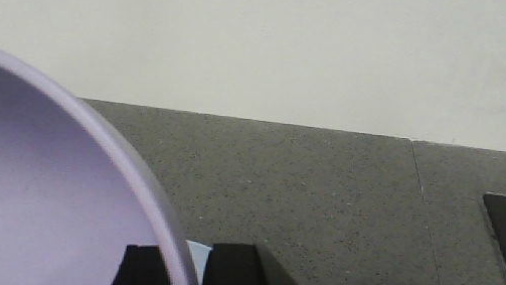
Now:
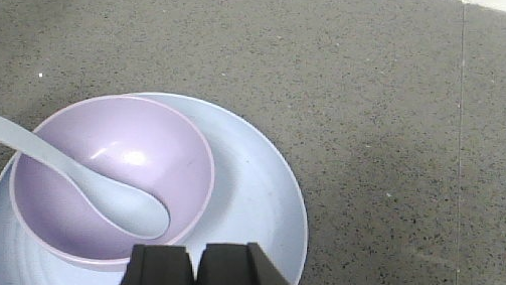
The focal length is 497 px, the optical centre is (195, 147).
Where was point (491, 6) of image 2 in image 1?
[436, 141]
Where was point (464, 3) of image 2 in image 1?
[412, 141]
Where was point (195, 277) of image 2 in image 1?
on the gripper
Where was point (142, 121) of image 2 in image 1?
hidden
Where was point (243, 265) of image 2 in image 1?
on the gripper
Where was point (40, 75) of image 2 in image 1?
hidden
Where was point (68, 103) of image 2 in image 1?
hidden
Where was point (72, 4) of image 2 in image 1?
hidden
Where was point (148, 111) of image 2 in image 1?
hidden
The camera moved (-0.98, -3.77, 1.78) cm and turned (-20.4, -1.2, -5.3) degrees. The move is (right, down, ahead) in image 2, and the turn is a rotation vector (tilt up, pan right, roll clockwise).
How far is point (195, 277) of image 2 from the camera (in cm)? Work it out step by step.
Match in image 1: it moves with the camera, so can't triangulate
Depth ≈ 10.4 cm
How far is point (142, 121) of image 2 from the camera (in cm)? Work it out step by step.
Match in image 1: hidden, so can't triangulate
Depth ≈ 37.9 cm
